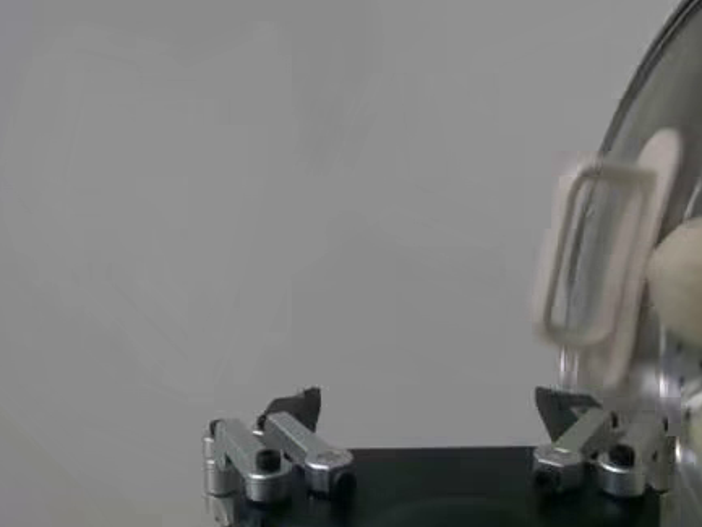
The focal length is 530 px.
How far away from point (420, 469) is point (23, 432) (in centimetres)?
61.8

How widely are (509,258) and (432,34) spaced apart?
0.246m

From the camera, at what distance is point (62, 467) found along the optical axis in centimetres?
62.8

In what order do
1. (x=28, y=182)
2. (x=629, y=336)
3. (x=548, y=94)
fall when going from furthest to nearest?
(x=28, y=182)
(x=548, y=94)
(x=629, y=336)

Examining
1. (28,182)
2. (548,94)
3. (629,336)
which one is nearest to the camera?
(629,336)

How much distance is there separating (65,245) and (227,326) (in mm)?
193

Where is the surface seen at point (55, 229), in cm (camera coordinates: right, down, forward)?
(-31.3, -3.6, 59.9)

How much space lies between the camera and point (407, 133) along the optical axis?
1.823ft

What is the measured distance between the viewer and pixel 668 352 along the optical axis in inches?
13.54

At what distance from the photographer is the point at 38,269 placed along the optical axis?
1.985 ft

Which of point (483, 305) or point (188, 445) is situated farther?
point (188, 445)

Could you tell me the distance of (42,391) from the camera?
0.620m

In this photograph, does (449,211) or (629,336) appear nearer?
(629,336)

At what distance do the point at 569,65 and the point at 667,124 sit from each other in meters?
0.259

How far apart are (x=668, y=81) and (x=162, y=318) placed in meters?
0.521

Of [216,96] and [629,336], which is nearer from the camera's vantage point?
[629,336]

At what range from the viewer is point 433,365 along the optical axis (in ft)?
1.901

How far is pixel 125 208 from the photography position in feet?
1.936

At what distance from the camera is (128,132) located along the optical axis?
0.582m

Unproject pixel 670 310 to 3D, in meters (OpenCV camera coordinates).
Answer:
(0.188, 0.028, 0.295)

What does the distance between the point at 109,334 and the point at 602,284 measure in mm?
510

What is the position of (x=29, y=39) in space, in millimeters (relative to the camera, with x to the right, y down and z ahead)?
(-328, -230, 580)

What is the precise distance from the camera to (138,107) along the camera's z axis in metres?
0.578
